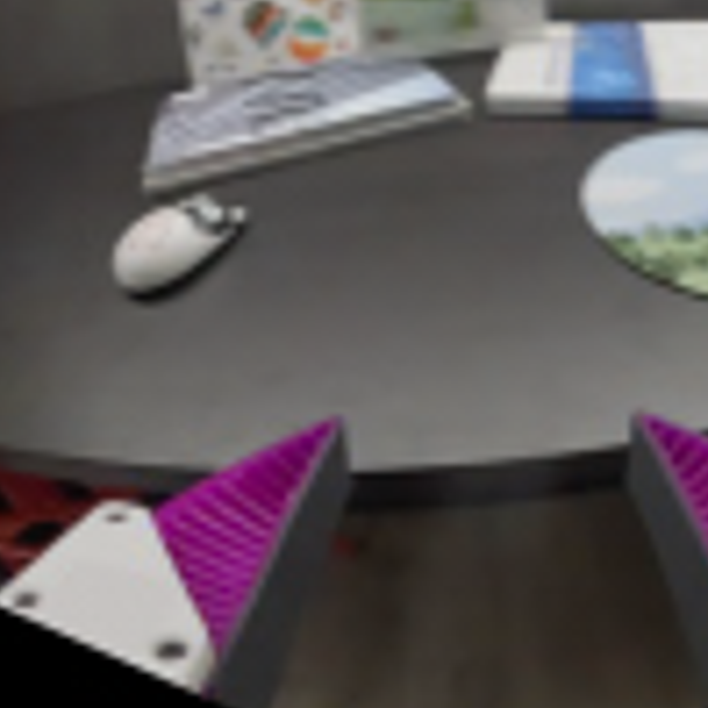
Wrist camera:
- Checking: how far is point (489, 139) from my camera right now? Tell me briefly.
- Somewhere near 502 mm.
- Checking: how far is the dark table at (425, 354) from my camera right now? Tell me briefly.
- Somewhere near 334 mm.
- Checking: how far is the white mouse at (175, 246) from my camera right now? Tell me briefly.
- Somewhere near 412 mm.
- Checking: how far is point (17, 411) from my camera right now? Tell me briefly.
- Somewhere near 350 mm.
